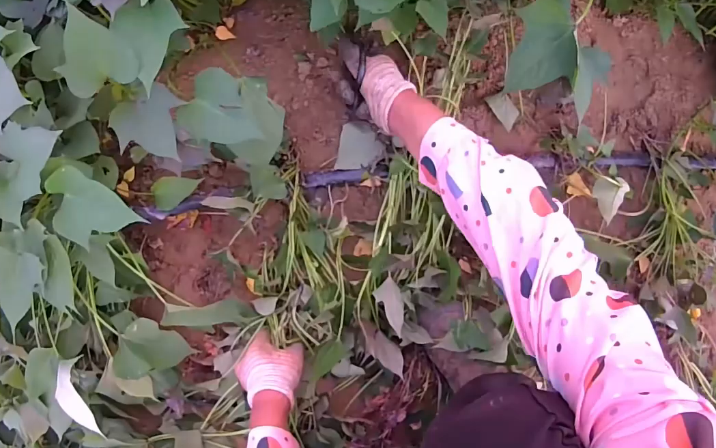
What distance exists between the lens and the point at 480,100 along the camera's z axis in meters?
0.574

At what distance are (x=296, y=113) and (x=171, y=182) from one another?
20.3cm

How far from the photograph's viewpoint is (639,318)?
248mm

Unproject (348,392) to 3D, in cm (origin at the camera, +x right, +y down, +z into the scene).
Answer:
(-0.9, 24.7, 58.7)

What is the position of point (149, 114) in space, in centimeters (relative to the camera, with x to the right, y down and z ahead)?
(-19.4, -10.8, 35.5)

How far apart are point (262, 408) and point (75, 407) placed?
0.237m

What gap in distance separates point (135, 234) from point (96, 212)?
29.9 centimetres

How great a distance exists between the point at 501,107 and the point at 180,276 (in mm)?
545

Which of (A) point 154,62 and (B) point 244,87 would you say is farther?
(B) point 244,87

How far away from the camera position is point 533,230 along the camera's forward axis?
343 mm

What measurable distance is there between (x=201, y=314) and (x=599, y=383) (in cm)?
45.0

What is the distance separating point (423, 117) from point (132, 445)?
60.8cm

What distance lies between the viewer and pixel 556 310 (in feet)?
0.910

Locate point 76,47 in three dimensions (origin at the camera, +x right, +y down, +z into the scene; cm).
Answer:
(-22.9, -15.7, 27.4)

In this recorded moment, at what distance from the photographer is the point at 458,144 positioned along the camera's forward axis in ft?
1.353

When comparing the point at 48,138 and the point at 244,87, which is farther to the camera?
the point at 244,87

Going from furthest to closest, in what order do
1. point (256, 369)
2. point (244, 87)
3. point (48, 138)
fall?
point (256, 369)
point (244, 87)
point (48, 138)

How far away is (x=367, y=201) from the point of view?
0.589 m

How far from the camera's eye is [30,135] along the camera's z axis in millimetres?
302

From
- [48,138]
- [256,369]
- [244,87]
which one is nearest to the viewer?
[48,138]

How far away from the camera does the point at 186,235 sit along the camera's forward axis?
24.17 inches

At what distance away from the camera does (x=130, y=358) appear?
0.442m
